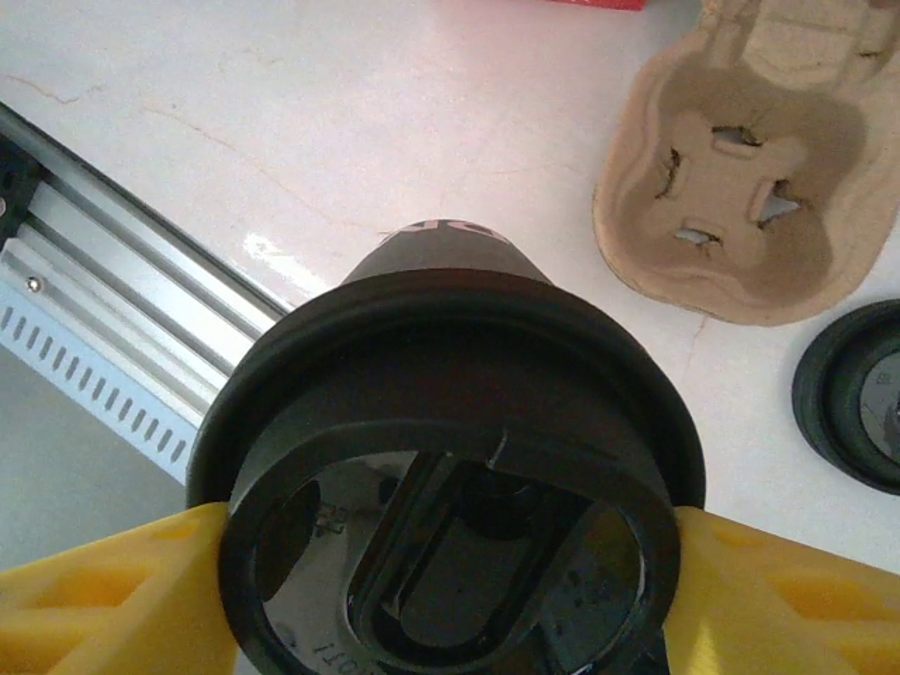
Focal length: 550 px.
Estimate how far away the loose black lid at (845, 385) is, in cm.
25.4
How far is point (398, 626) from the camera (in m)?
0.082
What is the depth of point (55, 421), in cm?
36.4
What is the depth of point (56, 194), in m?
0.331
